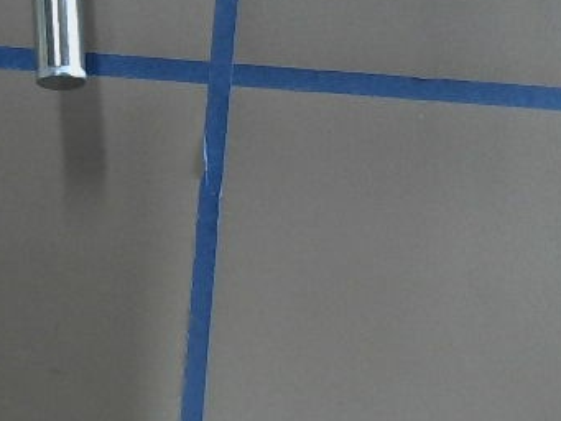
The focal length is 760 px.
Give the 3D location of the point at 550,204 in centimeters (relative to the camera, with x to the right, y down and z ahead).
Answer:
(11.9, -0.2, 34.2)

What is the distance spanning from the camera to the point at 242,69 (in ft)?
1.109

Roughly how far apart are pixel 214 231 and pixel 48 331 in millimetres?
86

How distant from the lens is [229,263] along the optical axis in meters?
0.336

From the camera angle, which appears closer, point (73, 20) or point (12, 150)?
point (73, 20)

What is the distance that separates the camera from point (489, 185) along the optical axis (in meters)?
0.341

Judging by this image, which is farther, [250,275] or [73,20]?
[250,275]

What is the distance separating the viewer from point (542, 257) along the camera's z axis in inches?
13.43

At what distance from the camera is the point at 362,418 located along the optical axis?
0.337 metres

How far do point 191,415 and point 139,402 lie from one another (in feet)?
0.079

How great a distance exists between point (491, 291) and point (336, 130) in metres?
0.099

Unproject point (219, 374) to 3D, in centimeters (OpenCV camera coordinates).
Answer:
(-2.7, 7.3, 33.5)

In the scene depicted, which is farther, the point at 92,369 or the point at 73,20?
the point at 92,369

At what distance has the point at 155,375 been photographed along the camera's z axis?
13.16 inches

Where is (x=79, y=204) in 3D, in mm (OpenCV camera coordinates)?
(-89, -3, 335)

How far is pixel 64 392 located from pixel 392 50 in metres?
0.210

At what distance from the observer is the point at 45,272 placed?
333 mm

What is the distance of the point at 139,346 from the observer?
33.4cm

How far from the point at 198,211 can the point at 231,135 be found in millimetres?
37

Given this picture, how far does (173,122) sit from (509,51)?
152 millimetres

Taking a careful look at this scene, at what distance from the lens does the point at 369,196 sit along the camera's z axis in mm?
339
